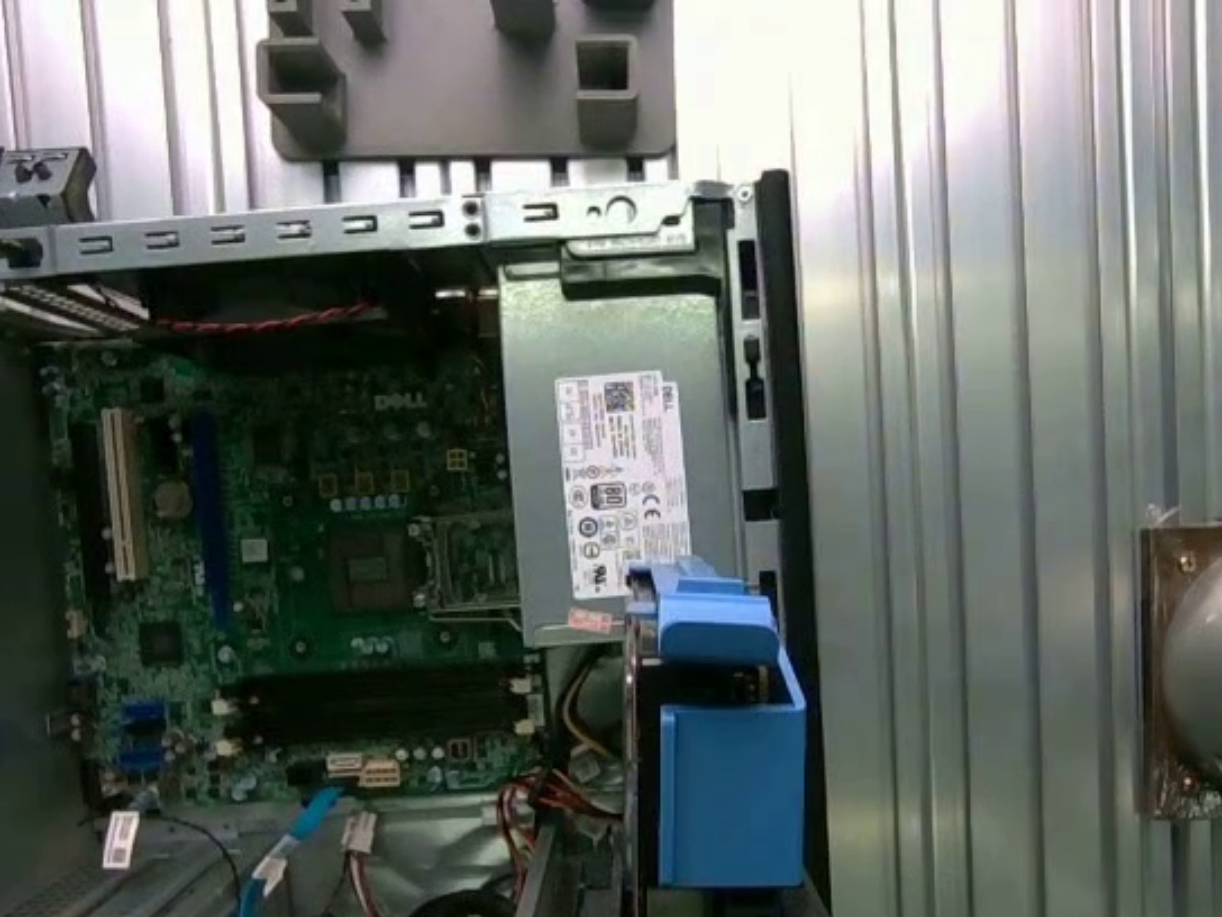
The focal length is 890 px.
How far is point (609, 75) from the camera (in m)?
0.43
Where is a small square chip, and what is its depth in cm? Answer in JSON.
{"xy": [160, 639], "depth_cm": 44.9}
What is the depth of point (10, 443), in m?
0.42
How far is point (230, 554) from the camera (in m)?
0.45
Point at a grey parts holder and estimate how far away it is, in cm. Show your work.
Location: (360, 77)
Edges: (259, 79), (672, 79)
Apparent size = 672 - 259 = 413 px
True size ≈ 20.2 cm
Depth = focal length × true size / apparent size = 890 × 20.2 / 413 = 43.5 cm
